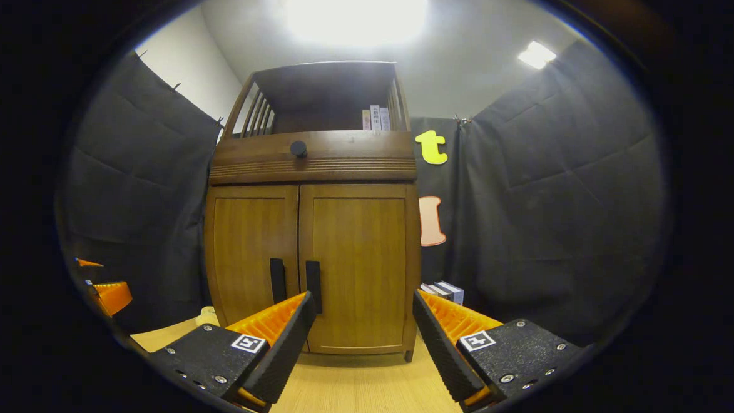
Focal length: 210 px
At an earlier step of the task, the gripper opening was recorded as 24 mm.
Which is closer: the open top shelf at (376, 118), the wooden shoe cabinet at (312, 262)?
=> the wooden shoe cabinet
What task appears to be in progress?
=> Possibly approaching the cabinet to open it
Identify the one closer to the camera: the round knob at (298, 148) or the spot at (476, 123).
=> the round knob at (298, 148)
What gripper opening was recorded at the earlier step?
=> 24 mm
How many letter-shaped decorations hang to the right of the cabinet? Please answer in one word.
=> Two
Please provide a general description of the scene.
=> A brown wooden cabinet with double doors, a drawer and an open upper shelf stands against dark fabric drapes. Two colourful letter-shaped pieces hang to its right, and a bright light shines from the ceiling. The black and orange jaws of a gripper extend into the foreground.
